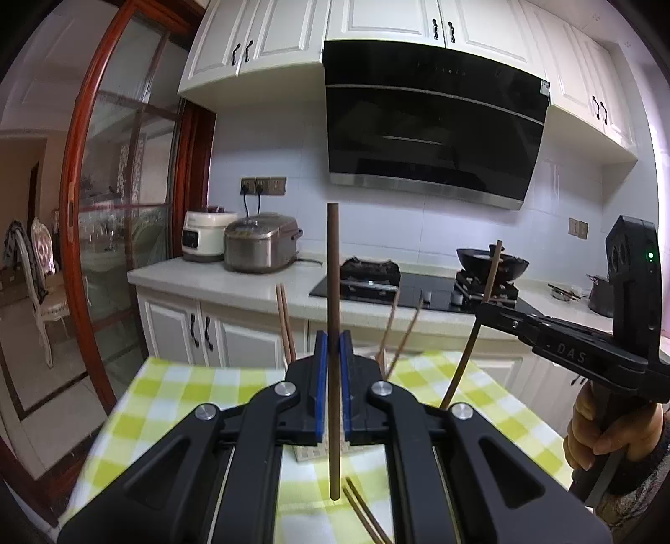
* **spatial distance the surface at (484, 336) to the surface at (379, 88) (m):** 0.895
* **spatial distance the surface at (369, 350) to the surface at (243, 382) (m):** 0.359
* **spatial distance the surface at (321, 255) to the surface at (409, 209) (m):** 0.469
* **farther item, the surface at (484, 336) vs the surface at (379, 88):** surface at (379, 88)
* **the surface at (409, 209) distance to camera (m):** 1.131
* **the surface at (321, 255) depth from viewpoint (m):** 1.236
